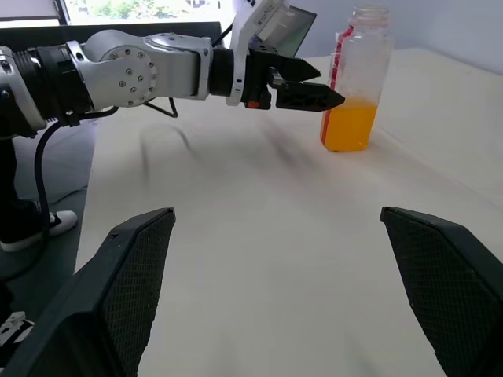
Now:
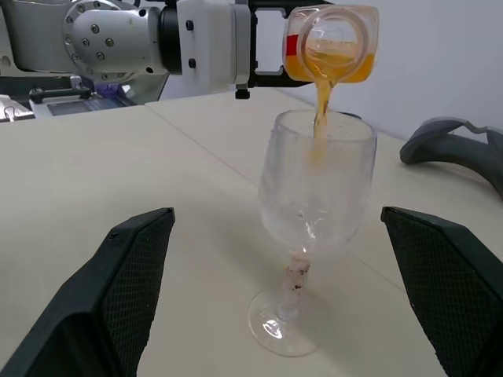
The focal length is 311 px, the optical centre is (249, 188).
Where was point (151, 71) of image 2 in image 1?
moved
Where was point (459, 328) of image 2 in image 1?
on the gripper
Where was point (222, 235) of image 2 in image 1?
[361, 209]
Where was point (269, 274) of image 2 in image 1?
hidden
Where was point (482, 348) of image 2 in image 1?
on the gripper
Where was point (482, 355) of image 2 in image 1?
on the gripper
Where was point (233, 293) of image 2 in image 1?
[373, 276]
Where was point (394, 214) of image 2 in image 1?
on the gripper
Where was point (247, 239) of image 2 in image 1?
hidden
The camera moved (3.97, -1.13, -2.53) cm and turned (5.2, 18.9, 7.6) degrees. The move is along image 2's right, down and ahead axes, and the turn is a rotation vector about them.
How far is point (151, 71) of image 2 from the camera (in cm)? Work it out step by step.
Match in image 1: it moved, so can't triangulate
Estimated depth ≈ 23.1 cm
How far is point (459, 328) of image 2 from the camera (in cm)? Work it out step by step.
Match in image 1: it moves with the camera, so can't triangulate
Estimated depth ≈ 6.6 cm
